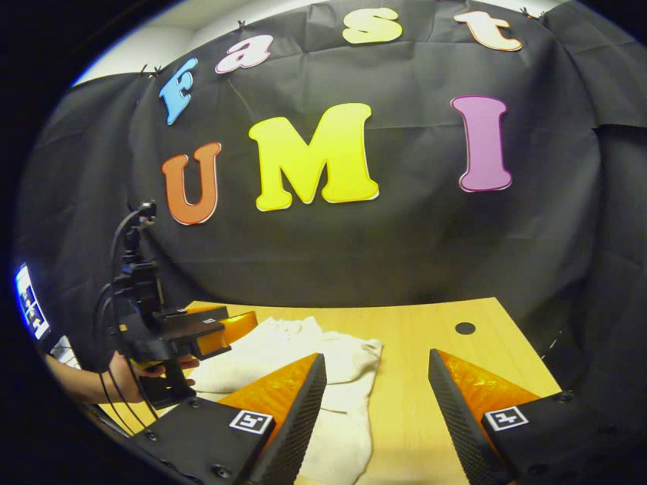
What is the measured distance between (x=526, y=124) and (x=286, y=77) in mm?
728

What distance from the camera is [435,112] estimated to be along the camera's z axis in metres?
0.52

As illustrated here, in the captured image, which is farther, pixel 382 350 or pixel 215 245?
pixel 215 245

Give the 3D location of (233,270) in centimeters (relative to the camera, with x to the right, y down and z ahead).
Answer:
(-31.9, 10.6, 82.0)

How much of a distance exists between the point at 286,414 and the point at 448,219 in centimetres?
64.1

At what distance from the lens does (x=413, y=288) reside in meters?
0.68

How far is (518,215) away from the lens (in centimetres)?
52.7

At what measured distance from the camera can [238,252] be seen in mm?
792

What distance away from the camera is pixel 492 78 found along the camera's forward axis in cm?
42.5

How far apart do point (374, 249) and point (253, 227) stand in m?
0.38

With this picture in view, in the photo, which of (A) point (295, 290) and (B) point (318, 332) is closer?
(B) point (318, 332)

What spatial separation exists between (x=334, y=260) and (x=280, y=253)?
170mm

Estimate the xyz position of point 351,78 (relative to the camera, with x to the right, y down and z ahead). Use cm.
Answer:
(4.4, -52.8, 55.3)

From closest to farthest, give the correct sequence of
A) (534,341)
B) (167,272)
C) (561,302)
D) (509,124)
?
1. (509,124)
2. (561,302)
3. (534,341)
4. (167,272)

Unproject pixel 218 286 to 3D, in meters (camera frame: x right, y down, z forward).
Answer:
(-0.409, 0.181, 0.868)

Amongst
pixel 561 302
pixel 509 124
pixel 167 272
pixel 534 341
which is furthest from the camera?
pixel 167 272

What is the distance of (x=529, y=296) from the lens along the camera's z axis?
568 millimetres

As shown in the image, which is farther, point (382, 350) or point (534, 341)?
point (534, 341)

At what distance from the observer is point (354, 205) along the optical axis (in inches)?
25.45

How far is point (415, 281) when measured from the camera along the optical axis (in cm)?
67.2

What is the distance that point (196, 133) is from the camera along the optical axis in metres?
0.70

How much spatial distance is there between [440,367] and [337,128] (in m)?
0.65

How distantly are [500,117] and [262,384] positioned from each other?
0.78 metres
